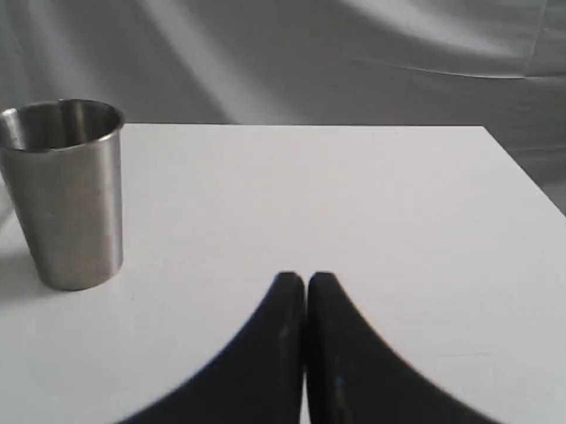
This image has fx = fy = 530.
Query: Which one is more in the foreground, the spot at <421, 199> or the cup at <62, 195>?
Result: The cup at <62, 195> is nearer the lens.
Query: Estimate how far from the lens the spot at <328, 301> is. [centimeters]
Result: Approximately 10.2 cm.
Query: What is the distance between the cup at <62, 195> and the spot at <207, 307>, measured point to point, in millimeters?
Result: About 124 mm apart.
